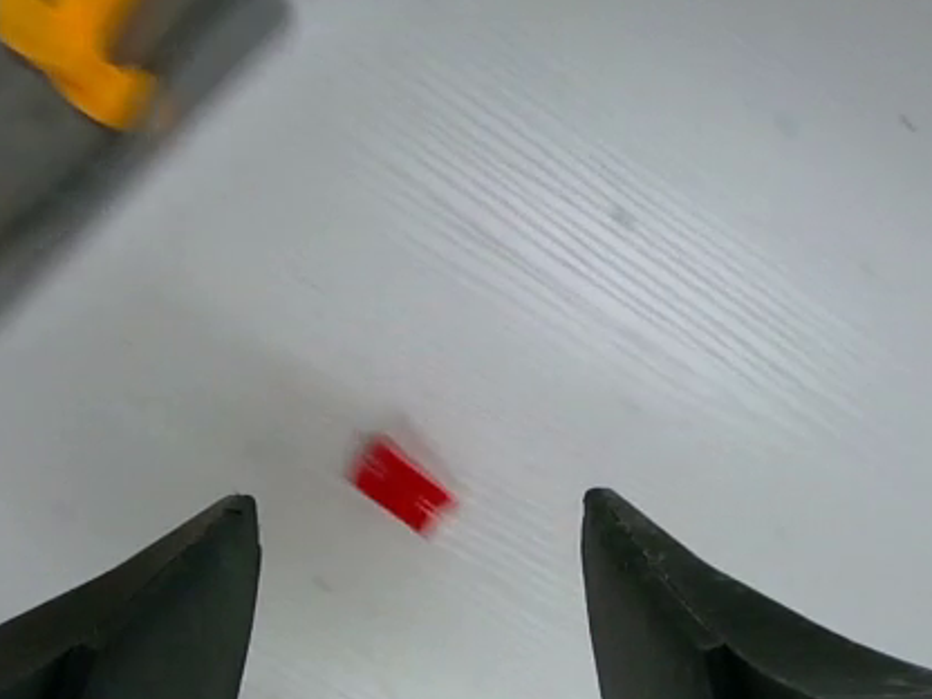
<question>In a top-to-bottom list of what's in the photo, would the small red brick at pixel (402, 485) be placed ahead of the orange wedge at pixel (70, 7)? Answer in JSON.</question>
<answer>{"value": "no"}</answer>
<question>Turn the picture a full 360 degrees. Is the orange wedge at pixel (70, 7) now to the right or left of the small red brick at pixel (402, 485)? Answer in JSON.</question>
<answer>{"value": "left"}</answer>
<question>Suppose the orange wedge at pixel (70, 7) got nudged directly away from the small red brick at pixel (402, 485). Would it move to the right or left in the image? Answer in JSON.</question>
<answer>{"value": "left"}</answer>
